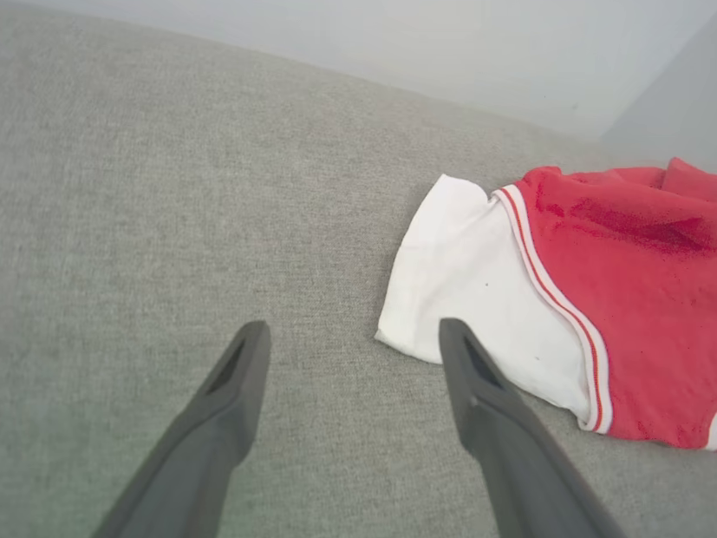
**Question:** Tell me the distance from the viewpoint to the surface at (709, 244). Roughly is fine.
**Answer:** About 0.29 metres.

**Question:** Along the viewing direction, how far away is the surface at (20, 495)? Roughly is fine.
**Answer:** About 0.12 metres.

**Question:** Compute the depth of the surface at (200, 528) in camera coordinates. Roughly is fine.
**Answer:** About 0.06 metres.

